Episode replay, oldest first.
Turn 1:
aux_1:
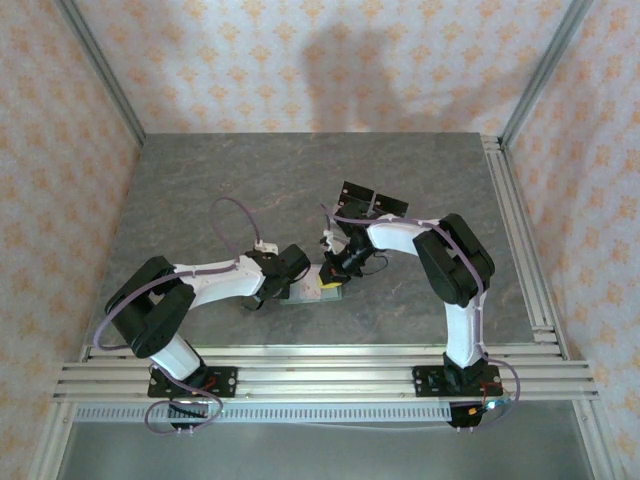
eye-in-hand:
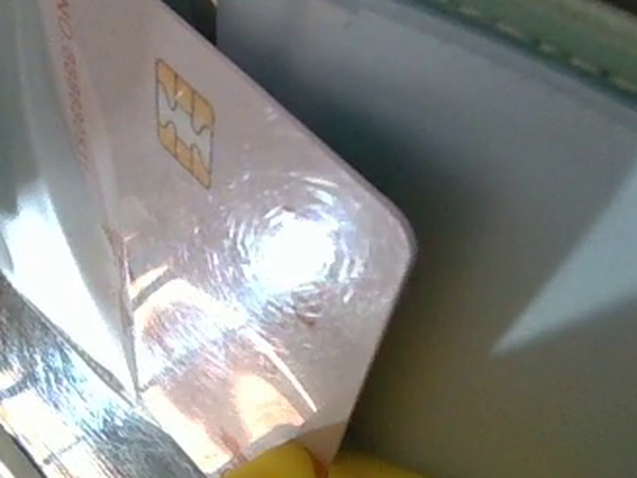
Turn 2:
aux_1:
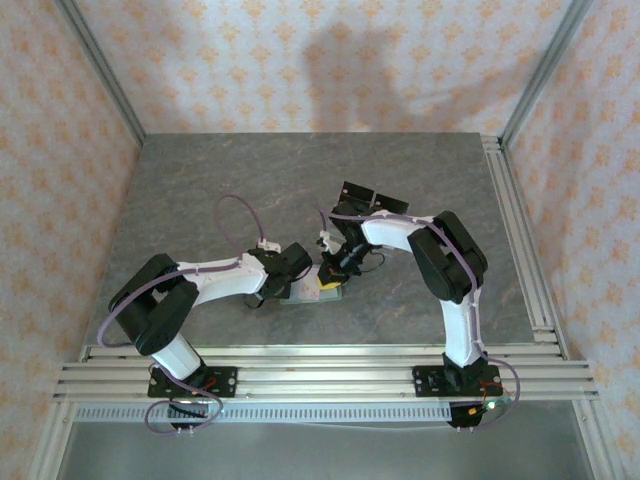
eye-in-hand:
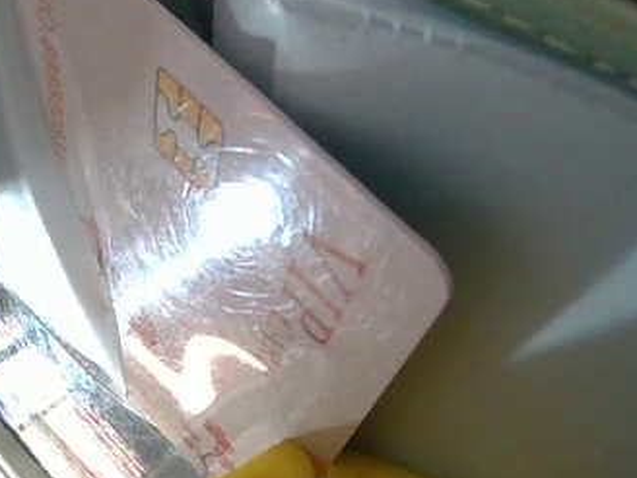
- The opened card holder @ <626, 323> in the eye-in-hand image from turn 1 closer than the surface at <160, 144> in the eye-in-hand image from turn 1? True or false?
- True.
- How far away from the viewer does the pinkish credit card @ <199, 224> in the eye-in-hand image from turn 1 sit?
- ~8.8 cm.
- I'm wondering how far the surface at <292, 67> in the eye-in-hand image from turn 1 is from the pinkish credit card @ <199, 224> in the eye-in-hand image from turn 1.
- ~2.4 cm.
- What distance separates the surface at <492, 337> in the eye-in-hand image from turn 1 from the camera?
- ~7.1 cm.
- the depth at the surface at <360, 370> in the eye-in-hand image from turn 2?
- ~7.4 cm.
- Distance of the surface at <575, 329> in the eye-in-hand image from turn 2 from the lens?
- ~6.2 cm.
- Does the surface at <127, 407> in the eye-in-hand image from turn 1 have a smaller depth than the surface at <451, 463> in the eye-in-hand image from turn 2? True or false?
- False.
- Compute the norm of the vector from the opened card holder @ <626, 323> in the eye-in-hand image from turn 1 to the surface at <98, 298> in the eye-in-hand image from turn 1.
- ~8.7 cm.
